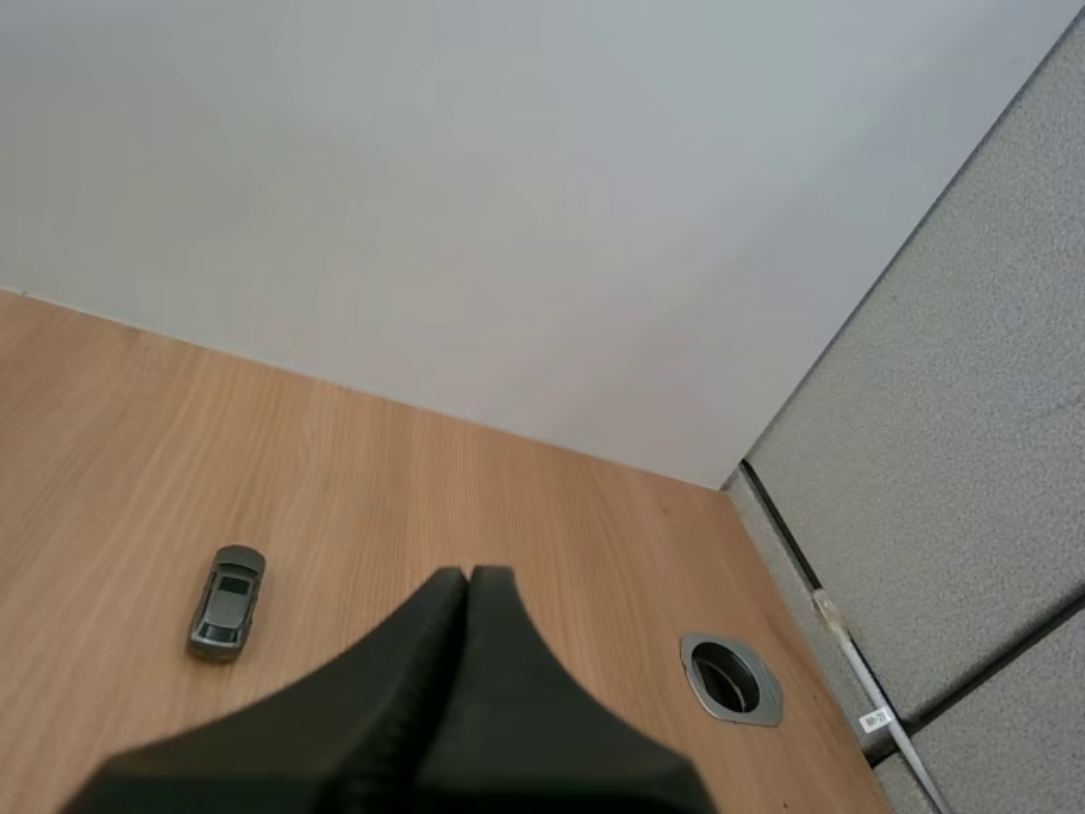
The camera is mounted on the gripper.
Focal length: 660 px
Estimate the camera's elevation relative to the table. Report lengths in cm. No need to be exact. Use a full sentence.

The lens's height over the table is 32 cm.

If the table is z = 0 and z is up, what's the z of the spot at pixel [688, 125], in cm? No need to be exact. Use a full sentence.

Relative to the table, the height of the spot at pixel [688, 125] is 29 cm.

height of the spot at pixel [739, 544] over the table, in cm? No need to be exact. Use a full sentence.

Measured up from the table, the spot at pixel [739, 544] is at 0 cm.

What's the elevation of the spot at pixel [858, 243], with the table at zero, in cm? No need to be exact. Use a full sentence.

The spot at pixel [858, 243] is 27 cm above the table.

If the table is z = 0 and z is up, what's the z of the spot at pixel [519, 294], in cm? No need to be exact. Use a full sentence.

Relative to the table, the height of the spot at pixel [519, 294] is 13 cm.

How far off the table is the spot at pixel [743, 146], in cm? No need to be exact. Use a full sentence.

The spot at pixel [743, 146] is 29 cm above the table.

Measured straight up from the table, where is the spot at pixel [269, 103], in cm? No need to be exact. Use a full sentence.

Relative to the table, the height of the spot at pixel [269, 103] is 19 cm.

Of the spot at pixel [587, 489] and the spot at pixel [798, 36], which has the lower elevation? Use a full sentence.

The one that's lower is the spot at pixel [587, 489].

